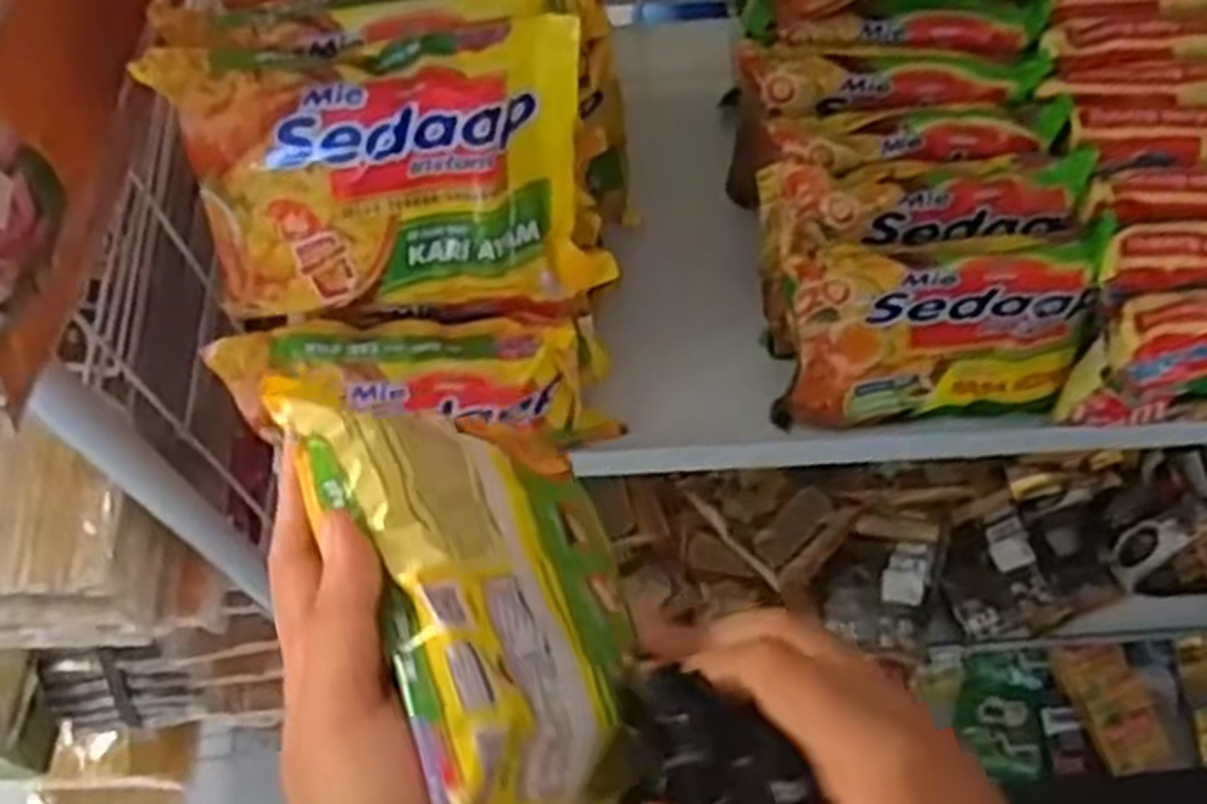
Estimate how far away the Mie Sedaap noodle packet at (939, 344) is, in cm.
52.2
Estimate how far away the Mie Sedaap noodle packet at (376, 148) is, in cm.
44.3
